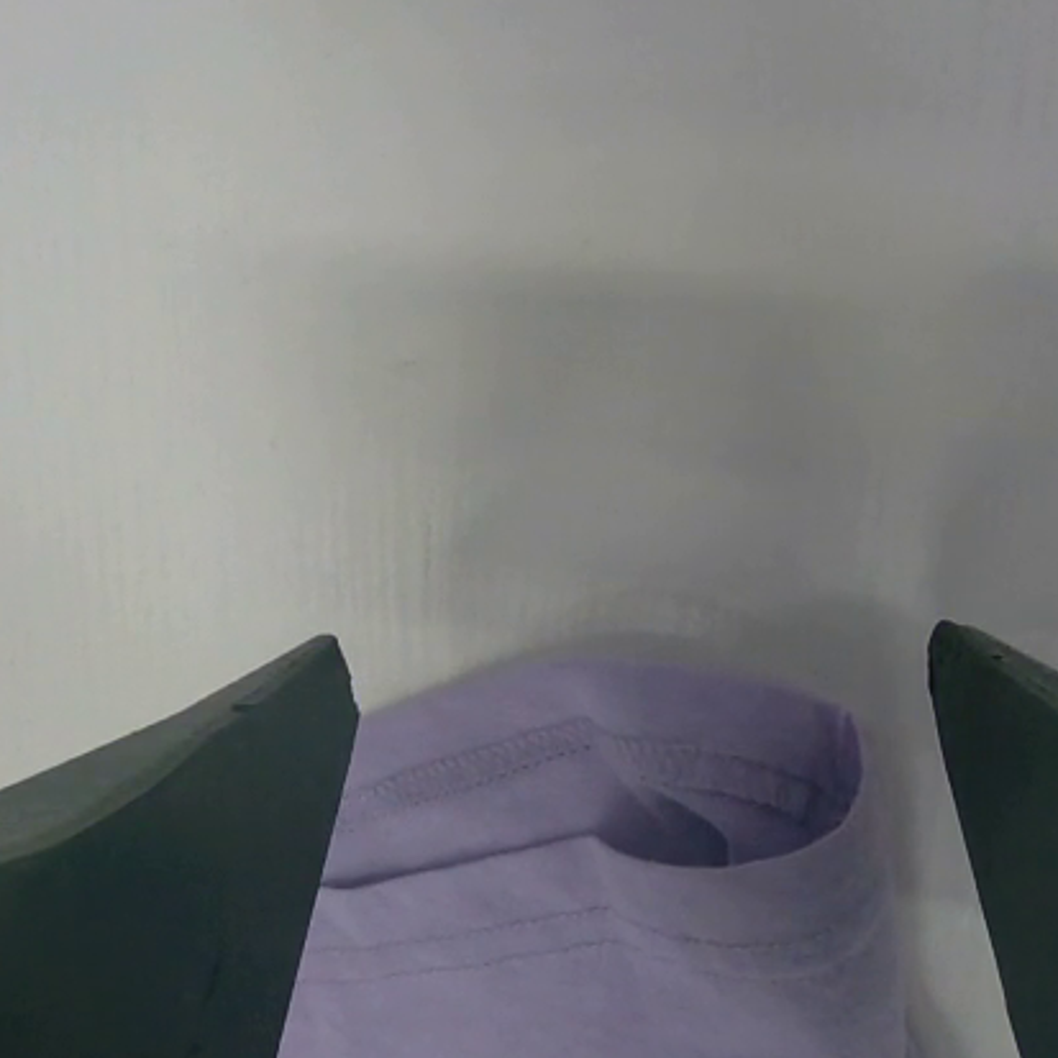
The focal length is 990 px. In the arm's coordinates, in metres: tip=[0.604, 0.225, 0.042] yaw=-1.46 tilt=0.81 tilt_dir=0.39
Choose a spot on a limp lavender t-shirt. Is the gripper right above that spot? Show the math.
Limp lavender t-shirt: pixel (582, 941)
Where the gripper would land: (692, 610)
Offset right in the image ≈ -0.017 m
Offset up in the image ≈ -0.059 m
Image right, in the arm's axes = (cos(yaw), sin(yaw)) = (cos(-1.46), sin(-1.46)) = (0.111, -0.994)
Image up, in the arm's axes = (-sin(yaw), cos(yaw)) = (0.994, 0.111)
Move = offset right * image right + offset up * image up = -0.017 * (0.111, -0.994) + (-0.059) * (0.994, 0.111) = (-0.061, 0.010) m
New position = tip + move = (0.604, 0.225) + (-0.061, 0.010) = (0.543, 0.235) m
Distance to move = sqrt((-0.061)^2 + 0.010^2) = 0.062 m
Lined up (within 0.02 m)? 0.062 >= 0.02, so no
